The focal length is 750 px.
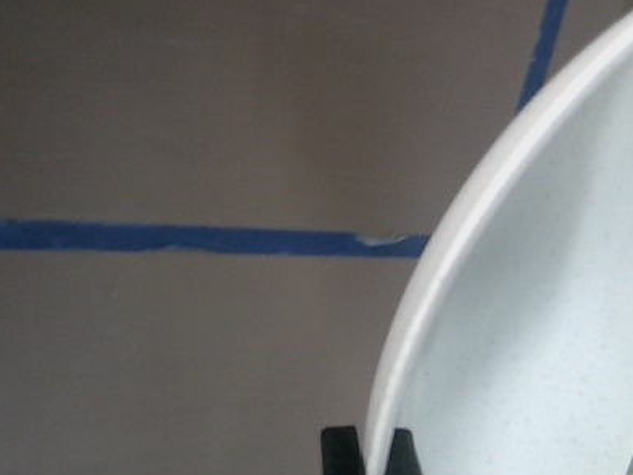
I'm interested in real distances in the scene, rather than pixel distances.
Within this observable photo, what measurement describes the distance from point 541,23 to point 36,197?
19.4 centimetres

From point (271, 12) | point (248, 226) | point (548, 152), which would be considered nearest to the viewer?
point (548, 152)

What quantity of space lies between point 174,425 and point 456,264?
0.19 meters

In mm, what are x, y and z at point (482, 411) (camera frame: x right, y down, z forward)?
(37, 39, 167)

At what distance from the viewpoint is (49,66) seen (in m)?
0.22

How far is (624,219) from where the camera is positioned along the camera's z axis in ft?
0.55

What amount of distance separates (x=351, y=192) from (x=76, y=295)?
0.343 feet

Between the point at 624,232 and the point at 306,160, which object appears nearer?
the point at 624,232

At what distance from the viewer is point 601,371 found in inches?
7.05

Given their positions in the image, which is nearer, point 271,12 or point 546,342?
point 546,342

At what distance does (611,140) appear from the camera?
15.7 cm

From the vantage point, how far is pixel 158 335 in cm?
26.6

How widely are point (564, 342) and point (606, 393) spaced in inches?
0.91

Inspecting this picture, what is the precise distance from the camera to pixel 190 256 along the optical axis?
261 millimetres

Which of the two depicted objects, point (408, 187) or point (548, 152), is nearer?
point (548, 152)

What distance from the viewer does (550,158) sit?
151 millimetres

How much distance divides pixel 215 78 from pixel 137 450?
13.9cm

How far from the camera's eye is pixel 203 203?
25.7 cm

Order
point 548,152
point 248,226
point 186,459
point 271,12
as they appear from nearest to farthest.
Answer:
point 548,152
point 271,12
point 248,226
point 186,459

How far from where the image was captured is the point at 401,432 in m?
0.15

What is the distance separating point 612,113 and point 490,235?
3.6cm

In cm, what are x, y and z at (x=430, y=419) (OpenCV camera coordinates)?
(2.5, 3.9, 16.0)

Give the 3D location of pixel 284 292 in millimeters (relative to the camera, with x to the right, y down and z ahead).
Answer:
(-12, 21, 283)
